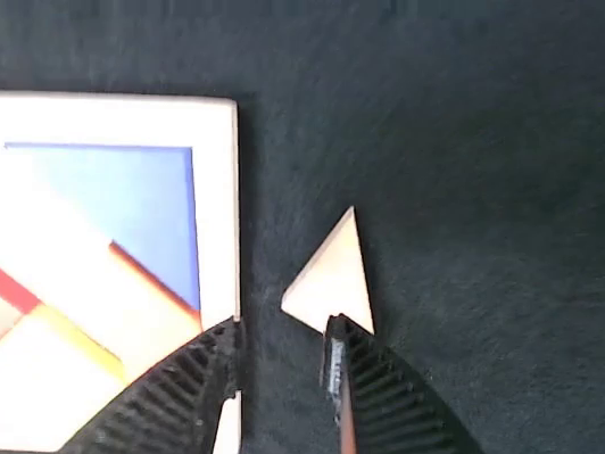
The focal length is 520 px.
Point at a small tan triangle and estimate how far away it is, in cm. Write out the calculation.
Position in the image: (330, 287)
Opposite edges: (294, 281), (363, 270)
Span in the image = sqrt((363 - 294)^2 + (281 - 270)^2) = 70 px
Real span ≈ 2.1 cm
Distance = focal length * real span / span in the image = 520 * 2.1 / 70 = 15.6 cm
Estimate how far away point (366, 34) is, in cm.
12.2
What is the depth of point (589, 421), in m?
0.18
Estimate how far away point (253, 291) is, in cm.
15.7
